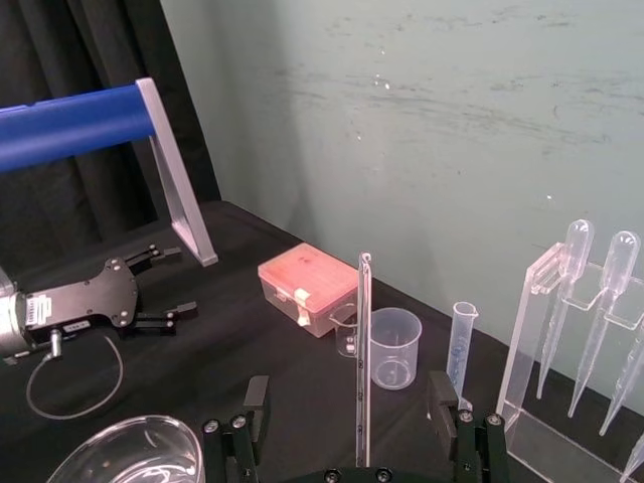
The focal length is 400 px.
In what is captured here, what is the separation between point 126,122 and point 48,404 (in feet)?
1.184

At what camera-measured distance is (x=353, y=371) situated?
431 mm

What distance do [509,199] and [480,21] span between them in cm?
27.1

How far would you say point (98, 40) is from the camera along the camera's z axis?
78.4 centimetres

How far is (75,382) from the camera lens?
0.454m

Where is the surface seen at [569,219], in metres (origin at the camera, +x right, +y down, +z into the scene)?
(0.363, -0.042, 0.588)

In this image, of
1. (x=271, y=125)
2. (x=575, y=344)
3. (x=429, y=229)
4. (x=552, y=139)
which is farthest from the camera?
(x=271, y=125)

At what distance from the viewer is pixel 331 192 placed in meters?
1.014

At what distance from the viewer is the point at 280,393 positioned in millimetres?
415

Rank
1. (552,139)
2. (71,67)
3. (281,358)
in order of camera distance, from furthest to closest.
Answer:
(71,67)
(552,139)
(281,358)

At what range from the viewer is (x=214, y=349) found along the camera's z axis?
1.564 feet

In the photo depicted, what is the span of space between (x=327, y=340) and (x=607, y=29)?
0.493 metres

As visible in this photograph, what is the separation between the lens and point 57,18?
844 millimetres

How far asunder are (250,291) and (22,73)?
847 mm

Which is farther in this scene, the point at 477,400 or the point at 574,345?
the point at 574,345

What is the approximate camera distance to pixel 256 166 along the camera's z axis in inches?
49.47

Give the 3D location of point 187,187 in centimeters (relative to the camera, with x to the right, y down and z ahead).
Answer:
(-20.8, -9.1, 59.5)

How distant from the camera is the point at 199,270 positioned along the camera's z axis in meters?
0.627

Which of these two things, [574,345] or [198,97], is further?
[198,97]

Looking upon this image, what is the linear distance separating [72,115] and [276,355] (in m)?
0.400

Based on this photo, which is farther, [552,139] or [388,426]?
[552,139]

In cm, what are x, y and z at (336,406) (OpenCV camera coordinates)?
(1.1, 15.9, 39.6)

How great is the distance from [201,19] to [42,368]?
102.6 centimetres
